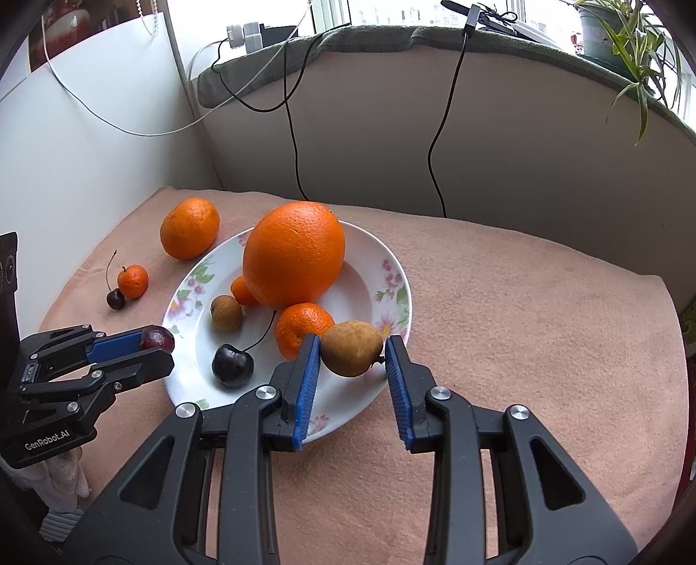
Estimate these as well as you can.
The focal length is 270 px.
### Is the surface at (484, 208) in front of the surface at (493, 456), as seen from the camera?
No

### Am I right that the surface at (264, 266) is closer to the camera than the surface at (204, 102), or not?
Yes

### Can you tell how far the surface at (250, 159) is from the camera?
Depth: 46.4 centimetres.

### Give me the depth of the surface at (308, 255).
Its depth is about 15.4 centimetres.

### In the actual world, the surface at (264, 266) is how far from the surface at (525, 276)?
Looks like 19.8 centimetres.

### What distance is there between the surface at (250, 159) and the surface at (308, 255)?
Estimated: 41.2 centimetres.

